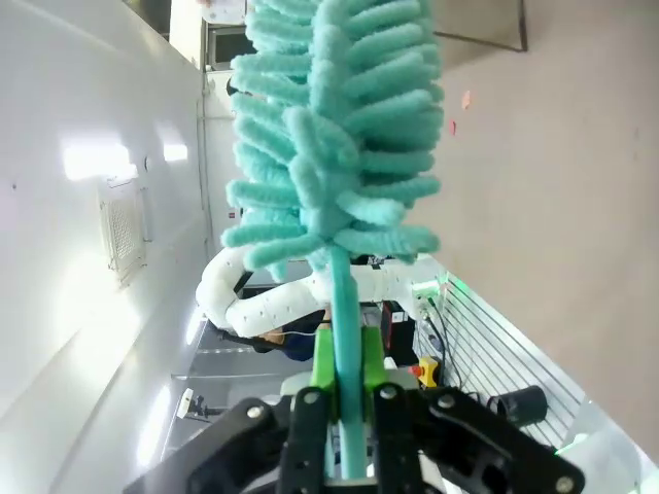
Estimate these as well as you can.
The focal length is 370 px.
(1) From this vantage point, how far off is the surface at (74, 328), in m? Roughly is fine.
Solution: 2.04
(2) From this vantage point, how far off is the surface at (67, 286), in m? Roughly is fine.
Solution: 2.00
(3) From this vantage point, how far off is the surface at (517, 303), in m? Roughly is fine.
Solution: 0.49
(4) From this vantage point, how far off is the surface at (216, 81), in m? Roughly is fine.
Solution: 5.65
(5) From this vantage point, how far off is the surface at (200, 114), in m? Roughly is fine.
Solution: 5.65
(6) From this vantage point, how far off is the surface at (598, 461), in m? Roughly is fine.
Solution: 0.35
